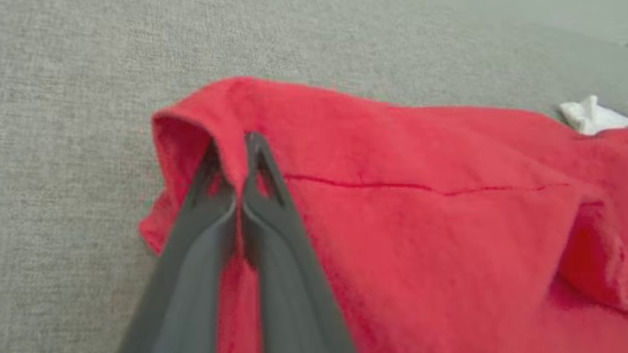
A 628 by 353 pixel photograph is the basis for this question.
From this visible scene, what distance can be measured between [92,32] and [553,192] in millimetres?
180

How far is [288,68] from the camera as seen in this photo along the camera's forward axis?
0.198 metres

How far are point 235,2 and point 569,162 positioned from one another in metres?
0.174

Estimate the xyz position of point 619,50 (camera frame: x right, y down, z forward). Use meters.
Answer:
(0.302, -0.128, 0.459)

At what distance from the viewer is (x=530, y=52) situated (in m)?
0.339

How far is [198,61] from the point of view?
17.4 cm

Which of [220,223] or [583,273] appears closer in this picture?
[220,223]

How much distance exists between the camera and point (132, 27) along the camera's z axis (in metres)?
0.165

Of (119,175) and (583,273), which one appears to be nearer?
(119,175)

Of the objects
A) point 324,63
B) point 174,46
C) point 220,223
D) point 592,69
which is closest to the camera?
point 220,223

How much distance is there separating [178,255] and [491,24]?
339 millimetres

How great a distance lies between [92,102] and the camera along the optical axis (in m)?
0.141

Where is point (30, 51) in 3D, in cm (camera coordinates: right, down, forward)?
(-10.8, -4.8, 13.7)

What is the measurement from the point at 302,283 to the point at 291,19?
18.4 centimetres

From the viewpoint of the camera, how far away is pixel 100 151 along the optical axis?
13.5 centimetres

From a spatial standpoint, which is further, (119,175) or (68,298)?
(119,175)

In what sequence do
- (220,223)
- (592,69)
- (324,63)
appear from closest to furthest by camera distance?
1. (220,223)
2. (324,63)
3. (592,69)

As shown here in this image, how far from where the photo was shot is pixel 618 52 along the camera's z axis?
0.447 metres

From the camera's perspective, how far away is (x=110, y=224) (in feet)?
0.417

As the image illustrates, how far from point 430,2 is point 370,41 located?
9.9 centimetres

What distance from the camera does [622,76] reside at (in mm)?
405

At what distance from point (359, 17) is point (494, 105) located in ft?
0.311

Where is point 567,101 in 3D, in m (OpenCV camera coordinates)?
(0.172, -0.053, 0.318)
